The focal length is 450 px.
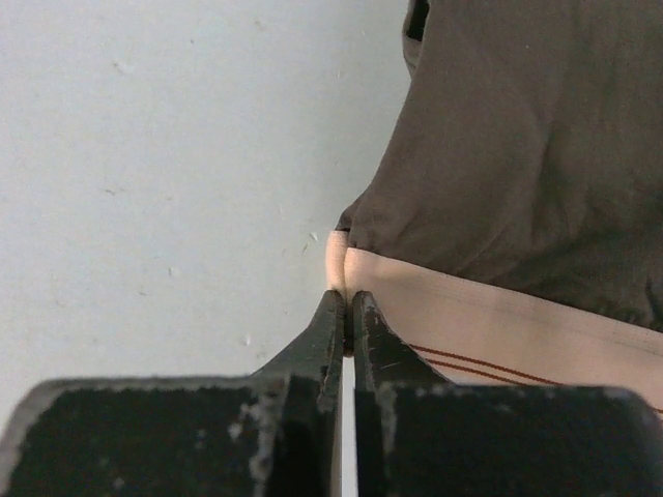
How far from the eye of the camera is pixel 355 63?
14.9 centimetres

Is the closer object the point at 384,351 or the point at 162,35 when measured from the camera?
the point at 384,351

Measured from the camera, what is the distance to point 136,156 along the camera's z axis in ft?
0.471

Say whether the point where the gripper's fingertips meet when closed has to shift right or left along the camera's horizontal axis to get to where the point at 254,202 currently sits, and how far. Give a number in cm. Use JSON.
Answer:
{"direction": "left", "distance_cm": 3.2}

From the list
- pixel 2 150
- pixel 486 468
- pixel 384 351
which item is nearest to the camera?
pixel 486 468

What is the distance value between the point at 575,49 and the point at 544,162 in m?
0.040

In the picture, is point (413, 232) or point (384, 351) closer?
point (384, 351)

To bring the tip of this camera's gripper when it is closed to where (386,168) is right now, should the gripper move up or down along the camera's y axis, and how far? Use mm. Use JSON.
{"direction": "up", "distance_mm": 44}

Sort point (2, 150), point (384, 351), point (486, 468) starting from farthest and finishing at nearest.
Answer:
1. point (2, 150)
2. point (384, 351)
3. point (486, 468)

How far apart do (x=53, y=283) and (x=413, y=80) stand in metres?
0.132

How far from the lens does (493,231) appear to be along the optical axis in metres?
0.149

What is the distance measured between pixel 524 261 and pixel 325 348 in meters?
0.093

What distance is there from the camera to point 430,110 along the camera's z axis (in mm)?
144

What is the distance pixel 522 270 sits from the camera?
15.4cm

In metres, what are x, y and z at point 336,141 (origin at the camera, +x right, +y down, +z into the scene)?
(0.002, -0.036, 0.151)

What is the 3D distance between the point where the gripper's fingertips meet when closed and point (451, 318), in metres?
0.036

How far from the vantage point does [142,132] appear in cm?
14.3

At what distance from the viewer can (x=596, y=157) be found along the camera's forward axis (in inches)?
5.97

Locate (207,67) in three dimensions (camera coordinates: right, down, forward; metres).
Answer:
(-0.039, -0.058, 0.144)

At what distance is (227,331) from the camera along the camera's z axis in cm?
15.3

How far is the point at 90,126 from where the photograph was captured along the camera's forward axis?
14.1cm

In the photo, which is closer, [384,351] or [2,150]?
[384,351]

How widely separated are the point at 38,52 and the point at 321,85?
3.38 inches

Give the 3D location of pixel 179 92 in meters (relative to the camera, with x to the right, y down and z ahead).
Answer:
(-0.048, -0.050, 0.143)

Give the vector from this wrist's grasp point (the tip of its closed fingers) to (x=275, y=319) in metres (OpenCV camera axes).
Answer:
(-0.026, 0.007, 0.005)

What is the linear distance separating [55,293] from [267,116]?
8.8 cm

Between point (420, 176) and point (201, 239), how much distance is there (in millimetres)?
75
